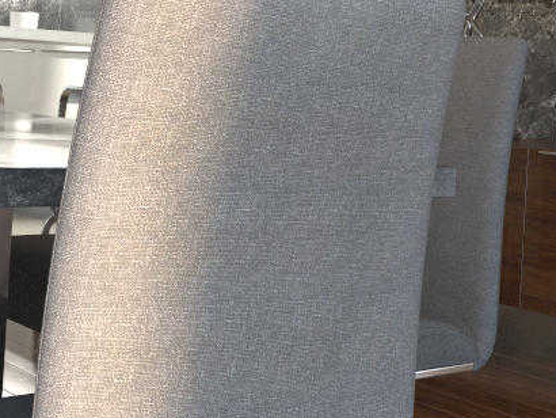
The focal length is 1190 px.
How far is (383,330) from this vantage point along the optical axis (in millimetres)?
1143

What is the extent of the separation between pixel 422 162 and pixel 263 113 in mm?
202

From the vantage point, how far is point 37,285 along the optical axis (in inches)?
92.6

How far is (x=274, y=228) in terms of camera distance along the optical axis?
103cm

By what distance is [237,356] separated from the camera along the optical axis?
104 cm

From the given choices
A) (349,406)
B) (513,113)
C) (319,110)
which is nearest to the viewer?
(319,110)

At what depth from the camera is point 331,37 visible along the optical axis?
1005 millimetres

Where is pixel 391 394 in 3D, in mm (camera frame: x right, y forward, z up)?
(109, 1164, -176)

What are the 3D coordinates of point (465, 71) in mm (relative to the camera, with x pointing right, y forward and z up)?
(337, 2113, 246)

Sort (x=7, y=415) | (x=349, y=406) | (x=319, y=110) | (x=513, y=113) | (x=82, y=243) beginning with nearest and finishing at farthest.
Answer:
(x=82, y=243) < (x=319, y=110) < (x=349, y=406) < (x=7, y=415) < (x=513, y=113)

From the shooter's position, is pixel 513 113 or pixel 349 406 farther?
pixel 513 113

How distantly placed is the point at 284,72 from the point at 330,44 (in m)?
0.05

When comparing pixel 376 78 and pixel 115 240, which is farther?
pixel 376 78

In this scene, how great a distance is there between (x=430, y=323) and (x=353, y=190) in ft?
2.99

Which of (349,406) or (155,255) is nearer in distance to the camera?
(155,255)

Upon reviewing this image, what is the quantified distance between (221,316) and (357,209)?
0.16 m

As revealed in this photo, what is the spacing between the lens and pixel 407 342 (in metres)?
1.17

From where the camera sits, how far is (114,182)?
3.08ft

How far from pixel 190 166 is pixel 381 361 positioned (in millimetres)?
305

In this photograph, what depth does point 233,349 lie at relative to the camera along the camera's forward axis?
104 cm

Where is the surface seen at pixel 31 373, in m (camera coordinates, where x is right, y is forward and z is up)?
(-0.69, 3.49, -0.46)

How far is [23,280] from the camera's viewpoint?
2401 millimetres

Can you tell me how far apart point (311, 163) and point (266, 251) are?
0.08m
